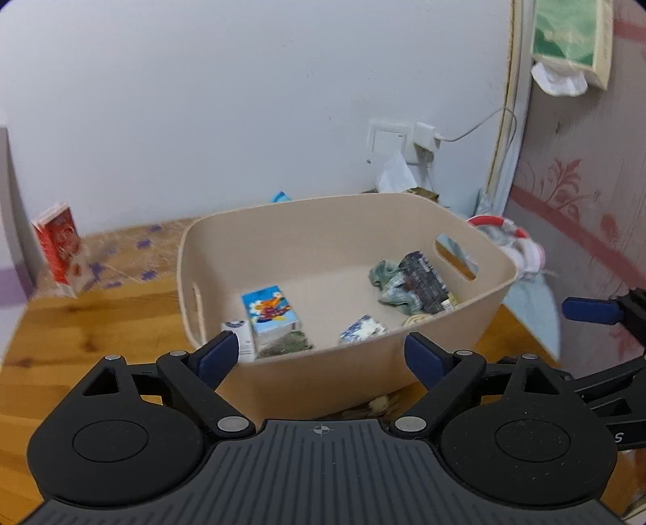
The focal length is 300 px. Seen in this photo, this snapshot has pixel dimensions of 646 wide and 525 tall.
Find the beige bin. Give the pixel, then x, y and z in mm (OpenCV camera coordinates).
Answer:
[323, 372], at (1, 66, 176)

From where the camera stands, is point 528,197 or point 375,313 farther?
point 528,197

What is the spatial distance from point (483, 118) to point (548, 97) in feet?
0.646

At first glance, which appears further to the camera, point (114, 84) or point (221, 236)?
point (114, 84)

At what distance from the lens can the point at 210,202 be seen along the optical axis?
561 mm

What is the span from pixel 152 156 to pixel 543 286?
2.816 feet

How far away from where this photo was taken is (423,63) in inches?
20.00

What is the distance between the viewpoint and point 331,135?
55.7 centimetres

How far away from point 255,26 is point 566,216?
2.529 ft

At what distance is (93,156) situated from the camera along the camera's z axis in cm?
42.2

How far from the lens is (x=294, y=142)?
545 mm

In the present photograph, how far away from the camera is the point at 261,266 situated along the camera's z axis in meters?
0.353

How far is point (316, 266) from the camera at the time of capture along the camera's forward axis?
0.386 meters

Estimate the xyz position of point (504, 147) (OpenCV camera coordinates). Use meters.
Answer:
(0.488, -0.316, 0.658)

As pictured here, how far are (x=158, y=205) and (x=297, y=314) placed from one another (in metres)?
0.389

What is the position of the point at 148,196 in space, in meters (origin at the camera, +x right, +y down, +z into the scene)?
(-0.342, -0.135, 0.509)

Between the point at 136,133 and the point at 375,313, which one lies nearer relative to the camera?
the point at 375,313

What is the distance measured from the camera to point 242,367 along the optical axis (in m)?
0.151
